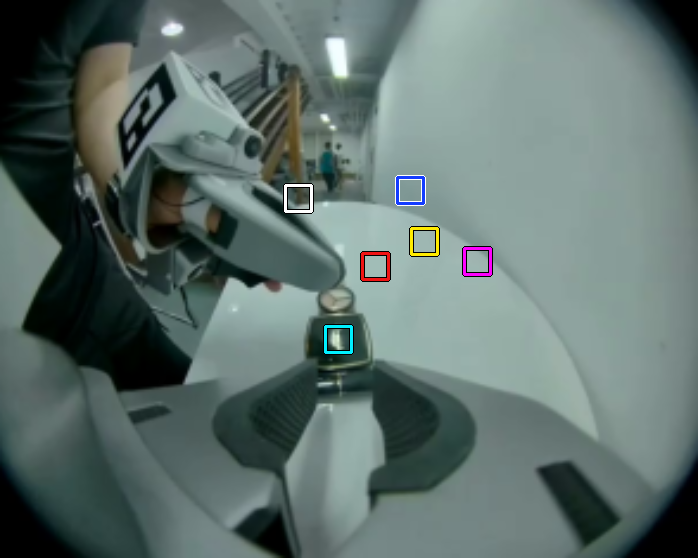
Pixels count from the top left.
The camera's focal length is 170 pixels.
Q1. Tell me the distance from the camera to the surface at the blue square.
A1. 95.9 cm

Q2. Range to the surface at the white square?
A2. 264.4 cm

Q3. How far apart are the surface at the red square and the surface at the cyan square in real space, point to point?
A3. 17.9 cm

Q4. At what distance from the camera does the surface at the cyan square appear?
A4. 17.4 cm

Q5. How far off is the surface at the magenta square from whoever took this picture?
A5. 34.3 cm

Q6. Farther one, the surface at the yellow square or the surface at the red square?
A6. the surface at the yellow square

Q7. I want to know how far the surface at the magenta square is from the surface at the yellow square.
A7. 13.5 cm

